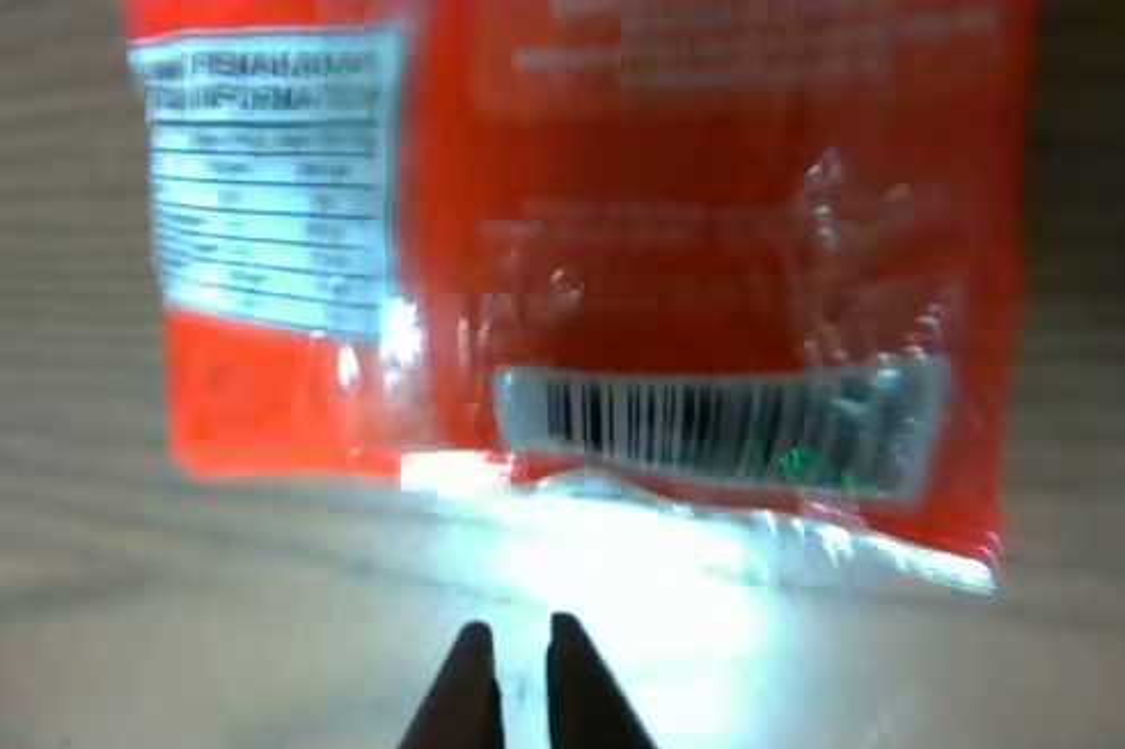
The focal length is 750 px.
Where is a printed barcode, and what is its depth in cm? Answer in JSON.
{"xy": [823, 431], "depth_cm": 6.6}
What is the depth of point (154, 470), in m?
0.133
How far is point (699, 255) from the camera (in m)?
0.062
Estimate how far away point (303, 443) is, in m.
0.085
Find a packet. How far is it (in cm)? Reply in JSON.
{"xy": [585, 239], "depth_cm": 6.3}
